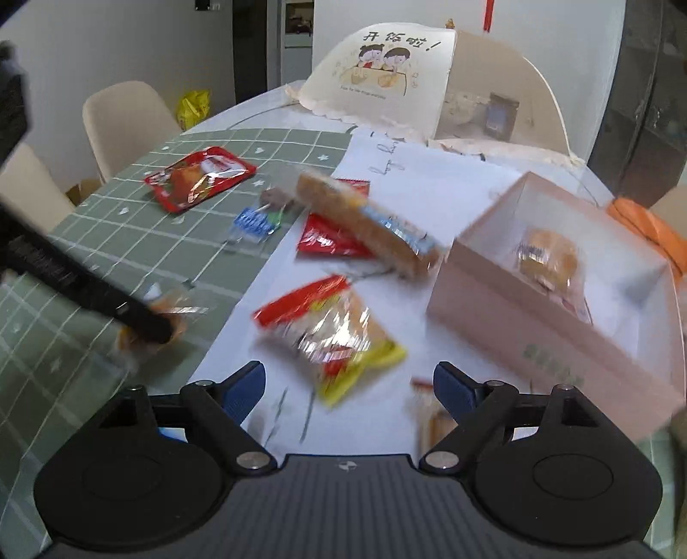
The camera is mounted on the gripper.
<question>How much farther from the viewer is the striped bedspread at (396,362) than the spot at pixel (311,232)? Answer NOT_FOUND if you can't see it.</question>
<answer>NOT_FOUND</answer>
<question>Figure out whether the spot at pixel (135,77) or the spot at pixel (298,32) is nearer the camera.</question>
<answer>the spot at pixel (135,77)</answer>
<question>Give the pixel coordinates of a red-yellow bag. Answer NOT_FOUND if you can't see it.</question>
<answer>(339,340)</answer>
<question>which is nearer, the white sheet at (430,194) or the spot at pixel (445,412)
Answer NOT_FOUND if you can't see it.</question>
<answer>the spot at pixel (445,412)</answer>
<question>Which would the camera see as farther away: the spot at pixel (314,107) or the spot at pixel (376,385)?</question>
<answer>the spot at pixel (314,107)</answer>
